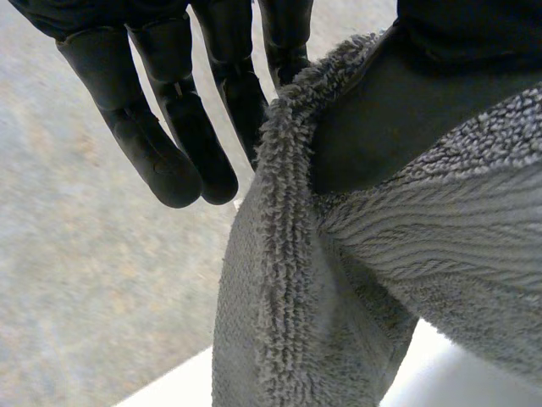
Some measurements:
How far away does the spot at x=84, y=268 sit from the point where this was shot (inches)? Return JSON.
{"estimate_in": 21.2}
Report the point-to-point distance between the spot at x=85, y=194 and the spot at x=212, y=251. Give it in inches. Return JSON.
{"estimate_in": 9.1}
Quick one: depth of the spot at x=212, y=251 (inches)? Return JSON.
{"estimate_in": 24.0}
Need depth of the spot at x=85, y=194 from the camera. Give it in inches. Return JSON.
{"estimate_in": 21.3}
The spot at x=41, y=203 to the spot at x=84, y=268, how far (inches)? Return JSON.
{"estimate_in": 4.8}
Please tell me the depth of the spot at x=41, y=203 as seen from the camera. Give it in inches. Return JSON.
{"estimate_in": 20.5}
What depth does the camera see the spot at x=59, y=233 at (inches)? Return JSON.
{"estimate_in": 20.8}
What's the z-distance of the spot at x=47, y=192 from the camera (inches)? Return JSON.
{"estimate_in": 20.6}
